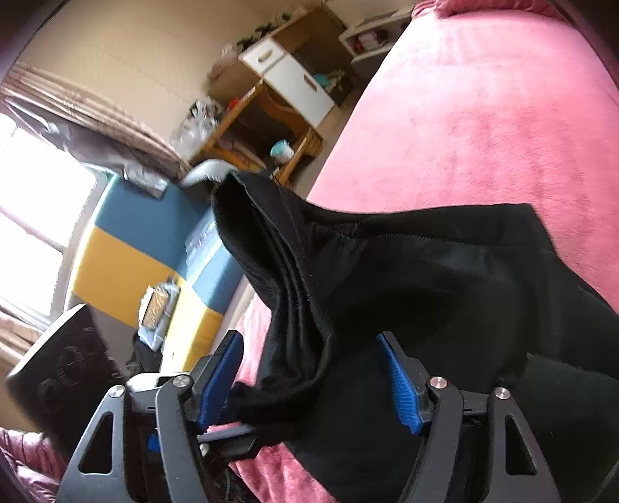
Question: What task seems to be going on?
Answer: A black garment on a bed seems to be getting handled, perhaps to fold it.

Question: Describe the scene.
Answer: A black garment lies on a pink bedspread, with a gripper with blue pads reaching toward it. Behind the bed are a bright window with curtains, a blue, yellow and grey patterned surface, and a wooden desk with white drawers. The view of the room is tilted.

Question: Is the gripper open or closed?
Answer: It's open.

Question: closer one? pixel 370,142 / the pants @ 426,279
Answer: pants @ 426,279

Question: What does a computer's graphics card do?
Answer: It processes and produces the images shown on the screen.

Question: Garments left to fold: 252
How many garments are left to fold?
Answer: There are 252 garments left to fold.

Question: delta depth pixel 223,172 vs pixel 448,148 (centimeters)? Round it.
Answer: 52

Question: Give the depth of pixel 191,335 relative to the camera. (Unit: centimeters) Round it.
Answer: 67

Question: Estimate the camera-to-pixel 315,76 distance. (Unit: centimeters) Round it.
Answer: 128

